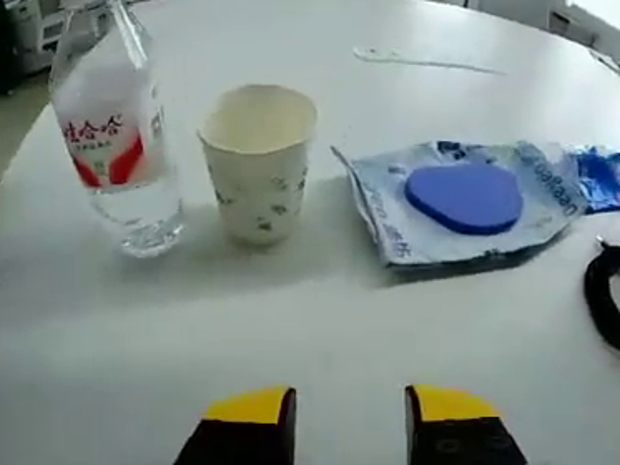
[request] Where along the depth axis is the spot at column 313, row 178, counting from the camera in centimetres? Leave out the unit.
[reply] 27.0
[request] Can you tell how far the spot at column 549, row 283 is from the camera in centimetres? Leave out the unit.
[reply] 21.3
[request] How far back from the lens is the spot at column 531, row 60 in centimetres? Leave out the unit.
[reply] 61.2
[request] is the spot at column 552, row 357 behind the spot at column 539, row 261 depth-wise
(yes/no)
[reply] no
[request] Which of these is closer to the viewer: the spot at column 454, row 15 or the spot at column 381, row 314?
[reply] spot at column 381, row 314
[request] Give the 3D distance separating the spot at column 531, row 60 and the spot at column 539, row 261. (in centimetres) Leave out the unit.
[reply] 65.1
